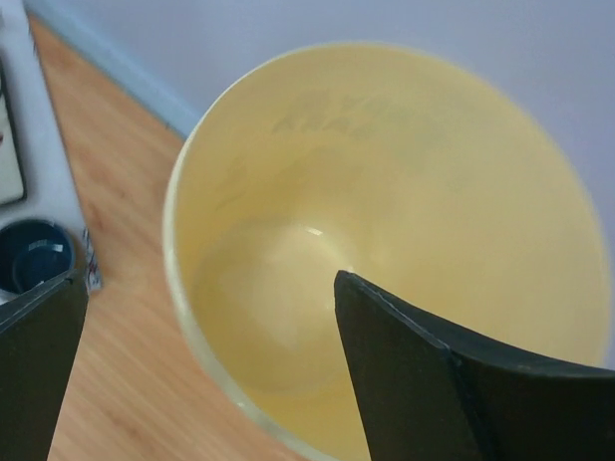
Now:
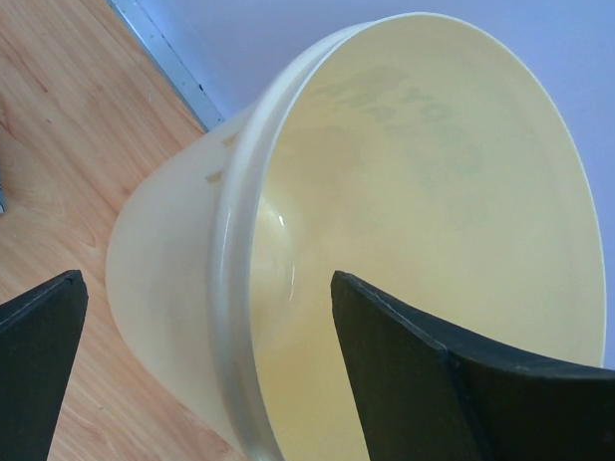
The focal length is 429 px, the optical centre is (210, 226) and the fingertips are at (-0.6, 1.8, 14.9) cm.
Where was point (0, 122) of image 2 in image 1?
[95, 224]
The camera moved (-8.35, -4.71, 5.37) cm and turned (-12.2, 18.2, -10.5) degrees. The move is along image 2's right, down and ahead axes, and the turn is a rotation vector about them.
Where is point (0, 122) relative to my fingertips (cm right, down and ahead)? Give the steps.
In image 1: (95, 224)
Lens distortion: small
Corrected for the turn = (95, 224) rotated by (12.2, -18.2, 10.5) degrees = (-65, 84)
Parallax in x = -65 - 0 = -65 px
Pixels from centre = -65 - 210 = -275 px
Depth = (focal length * move right - pixels from centre * move ahead) / parallax = (429 * (-8.35) - (-275) * 5.37) / (-65) = (-3582.15 - (-1476.75)) / (-65) = -2105.4 / (-65) = 32.4 cm
Right of the camera ~ -16.0 cm
Down from the camera ~ -7.9 cm
Offset = (right, down, depth) - fingertips = (-16.0, -7.9, 32.4) - (-0.6, 1.8, 14.9) = (-15.4, -9.7, 17.5) cm
Is that point where the fingertips would close? no
